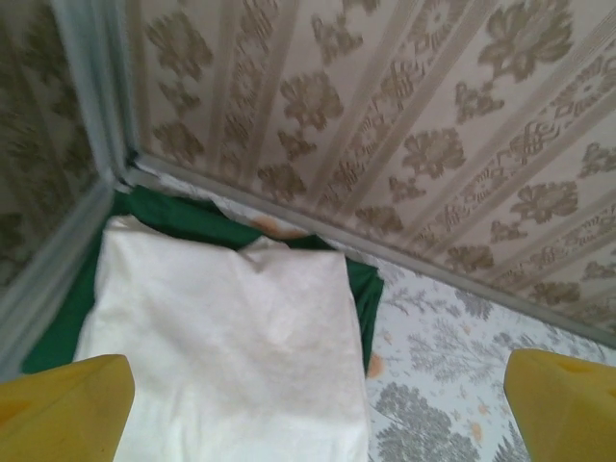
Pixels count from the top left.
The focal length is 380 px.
the depth at the off-white t-shirt near column 231, row 337 (inches)?
Answer:
14.0 inches.
What depth does the camera see pixel column 314, row 242 at (inches)?
Answer:
It's 18.5 inches away.
Which one is closer to the lens, pixel column 363, row 143 or pixel column 94, row 164, in this image?
Answer:
Pixel column 363, row 143 is closest.
What depth would a depth sensor at the camera report for pixel column 103, row 423 (inches)?
Answer:
Looks like 3.3 inches.
Work out how far pixel column 79, row 324 is from the camera's viewpoint. (in inches)
Answer:
The depth is 13.3 inches.
Could you work out the distance between the off-white t-shirt near column 231, row 337 and pixel column 103, row 423 (inches)?
Answer:
Straight line: 11.0 inches.
Say how far pixel column 99, row 325 is from pixel column 79, row 324. (in inches)
Answer:
Approximately 1.0 inches.
